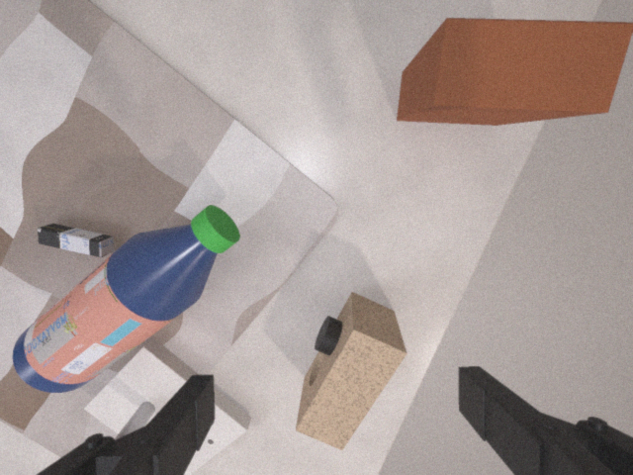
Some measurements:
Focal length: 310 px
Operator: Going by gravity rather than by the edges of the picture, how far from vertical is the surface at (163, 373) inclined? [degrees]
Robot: 90
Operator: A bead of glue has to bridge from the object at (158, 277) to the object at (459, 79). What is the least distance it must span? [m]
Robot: 0.13
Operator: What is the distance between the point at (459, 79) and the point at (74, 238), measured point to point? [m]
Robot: 0.27
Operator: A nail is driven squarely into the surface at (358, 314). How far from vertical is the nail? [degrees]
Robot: 90
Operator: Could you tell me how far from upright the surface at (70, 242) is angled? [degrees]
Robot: 90
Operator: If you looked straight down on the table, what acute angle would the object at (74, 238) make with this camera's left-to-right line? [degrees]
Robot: 11
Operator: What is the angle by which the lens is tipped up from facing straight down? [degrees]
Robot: 18
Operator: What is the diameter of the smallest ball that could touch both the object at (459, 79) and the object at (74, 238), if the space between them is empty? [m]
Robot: 0.23
